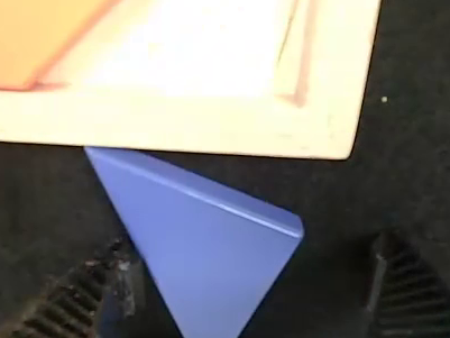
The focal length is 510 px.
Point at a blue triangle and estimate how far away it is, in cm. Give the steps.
Position in the image: (214, 245)
Edge pixels: (147, 262), (263, 201)
Span in pixels = √((263 − 147)² + (262 − 201)²) = 131 px
Physical span ≈ 2.9 cm
Depth = focal length × physical span / span in pixels = 510 × 2.9 / 131 = 11.3 cm
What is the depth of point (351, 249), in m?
0.122
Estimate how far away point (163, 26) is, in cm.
9.6
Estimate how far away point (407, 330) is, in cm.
9.2
